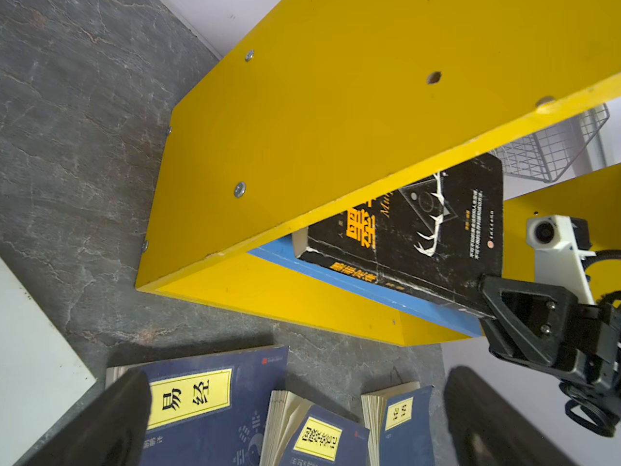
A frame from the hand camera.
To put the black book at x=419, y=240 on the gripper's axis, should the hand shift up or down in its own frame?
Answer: down
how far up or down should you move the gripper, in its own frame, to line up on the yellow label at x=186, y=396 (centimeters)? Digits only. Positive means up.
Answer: -17.2
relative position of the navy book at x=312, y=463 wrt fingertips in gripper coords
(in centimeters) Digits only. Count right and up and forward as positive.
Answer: (2.5, -29.1, 12.9)
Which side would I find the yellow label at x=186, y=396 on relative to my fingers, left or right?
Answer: left
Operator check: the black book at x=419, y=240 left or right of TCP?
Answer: right
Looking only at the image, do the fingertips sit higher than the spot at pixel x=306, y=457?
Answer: yes
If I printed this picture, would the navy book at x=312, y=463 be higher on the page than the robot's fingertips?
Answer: no
